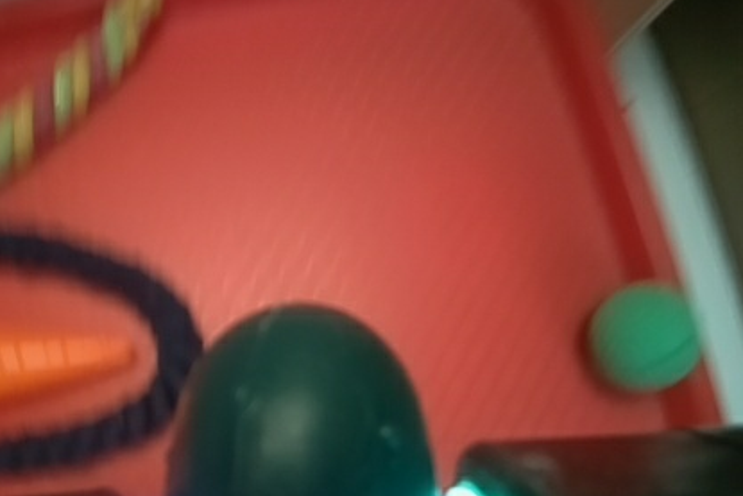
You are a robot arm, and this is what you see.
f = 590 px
Using the green ball as the anchor, say whether the red tray at (369, 126) is right or left of it in the image. Answer: left
Is the width of the green ball shorter than 4 inches? (yes/no) Answer: yes
In the frame, which way do you look from the red tray at (369, 126) to find the green ball: down or up? Answer: down
